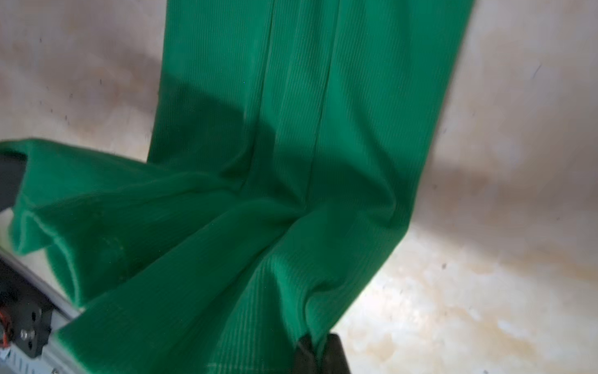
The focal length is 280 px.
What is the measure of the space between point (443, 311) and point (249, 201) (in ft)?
0.430

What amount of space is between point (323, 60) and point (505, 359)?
0.631ft

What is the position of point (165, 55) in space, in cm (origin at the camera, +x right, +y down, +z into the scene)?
(-9.7, -8.9, 21.4)

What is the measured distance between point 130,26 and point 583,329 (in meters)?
0.348

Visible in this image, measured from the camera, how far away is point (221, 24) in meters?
0.193

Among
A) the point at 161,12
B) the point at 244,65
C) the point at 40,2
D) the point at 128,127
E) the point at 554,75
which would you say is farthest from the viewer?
the point at 40,2

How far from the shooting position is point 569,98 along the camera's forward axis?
12.8 cm

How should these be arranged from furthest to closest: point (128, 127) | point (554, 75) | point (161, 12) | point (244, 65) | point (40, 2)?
point (40, 2) > point (128, 127) > point (161, 12) > point (244, 65) > point (554, 75)

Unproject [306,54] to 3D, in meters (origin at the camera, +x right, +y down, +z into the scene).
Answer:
(0.005, -0.073, 0.167)

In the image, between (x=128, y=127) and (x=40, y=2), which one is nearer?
(x=128, y=127)

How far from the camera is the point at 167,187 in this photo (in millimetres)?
151

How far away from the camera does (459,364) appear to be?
0.509 feet

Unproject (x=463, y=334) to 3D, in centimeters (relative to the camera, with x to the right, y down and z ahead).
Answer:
(9.8, 8.2, 15.3)

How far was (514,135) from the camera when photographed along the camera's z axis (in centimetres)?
13.7

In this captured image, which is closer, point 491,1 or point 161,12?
point 491,1

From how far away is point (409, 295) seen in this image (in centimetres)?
16.3

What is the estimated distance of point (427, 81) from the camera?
0.488 ft

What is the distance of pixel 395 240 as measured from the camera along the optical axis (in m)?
0.155

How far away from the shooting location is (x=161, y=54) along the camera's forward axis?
21.9cm

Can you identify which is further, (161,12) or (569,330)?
(161,12)

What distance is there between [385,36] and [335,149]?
0.206 ft

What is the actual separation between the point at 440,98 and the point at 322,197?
8.3cm
